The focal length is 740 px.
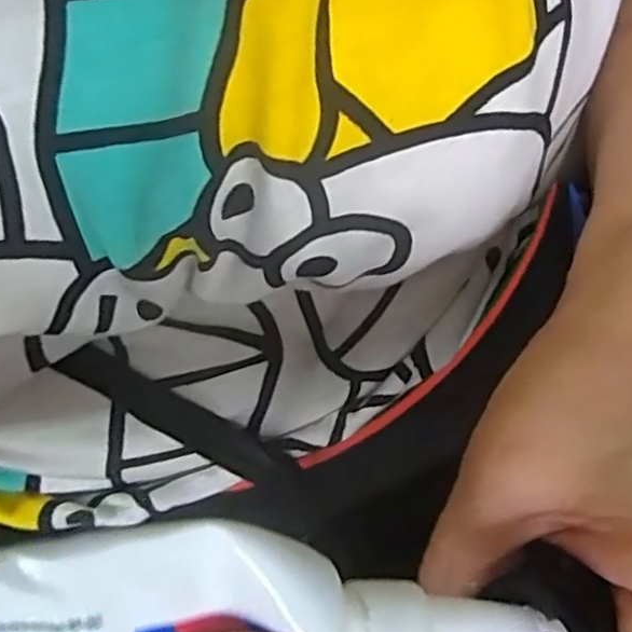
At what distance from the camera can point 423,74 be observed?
0.525 feet

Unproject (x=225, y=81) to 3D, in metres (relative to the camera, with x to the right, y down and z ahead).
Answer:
(-0.017, -0.049, 0.161)

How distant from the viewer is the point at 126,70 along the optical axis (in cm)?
16.9

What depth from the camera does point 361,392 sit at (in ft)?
0.854

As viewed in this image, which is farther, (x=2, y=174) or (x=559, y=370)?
(x=2, y=174)

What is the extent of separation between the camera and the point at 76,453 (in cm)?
25.6

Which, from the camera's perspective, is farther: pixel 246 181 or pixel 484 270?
pixel 484 270

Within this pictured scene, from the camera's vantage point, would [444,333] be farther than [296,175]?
Yes

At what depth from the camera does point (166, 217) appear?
179mm

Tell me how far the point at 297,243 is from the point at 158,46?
50 mm

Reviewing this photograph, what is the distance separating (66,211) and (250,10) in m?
0.068

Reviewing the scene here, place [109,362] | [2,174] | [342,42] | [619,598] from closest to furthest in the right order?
[619,598] < [342,42] < [2,174] < [109,362]

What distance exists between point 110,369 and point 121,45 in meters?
0.105

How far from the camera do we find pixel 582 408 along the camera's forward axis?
13.9cm

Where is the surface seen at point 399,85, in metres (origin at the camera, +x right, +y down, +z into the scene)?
(0.019, -0.050, 0.161)

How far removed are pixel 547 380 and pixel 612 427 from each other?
16 mm

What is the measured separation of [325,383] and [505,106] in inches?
4.62

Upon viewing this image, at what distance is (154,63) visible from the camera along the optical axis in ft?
0.543

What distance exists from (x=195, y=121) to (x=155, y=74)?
0.041 feet

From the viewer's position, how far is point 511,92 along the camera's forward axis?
16.4cm

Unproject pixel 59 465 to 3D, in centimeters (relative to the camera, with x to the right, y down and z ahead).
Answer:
(-7.9, 4.8, 25.9)

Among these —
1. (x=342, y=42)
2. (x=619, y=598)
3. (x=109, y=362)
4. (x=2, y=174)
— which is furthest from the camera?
(x=109, y=362)

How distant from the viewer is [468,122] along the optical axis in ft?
0.541
